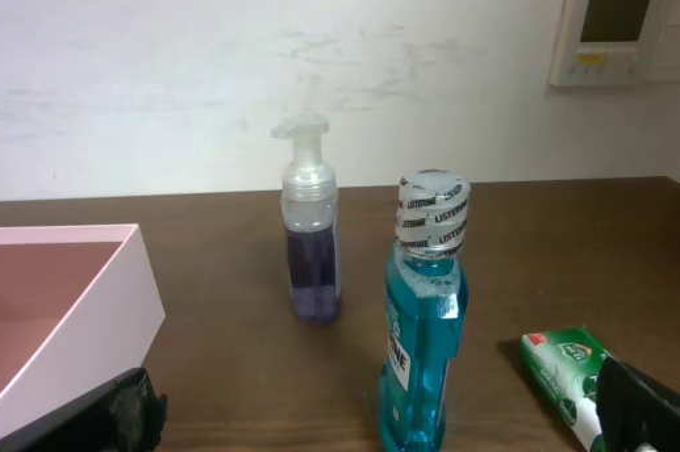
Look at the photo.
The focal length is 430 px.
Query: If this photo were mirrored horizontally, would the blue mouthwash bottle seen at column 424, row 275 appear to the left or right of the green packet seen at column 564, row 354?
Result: right
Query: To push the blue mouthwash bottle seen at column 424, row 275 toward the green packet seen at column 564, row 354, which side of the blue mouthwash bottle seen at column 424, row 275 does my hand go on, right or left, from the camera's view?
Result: left
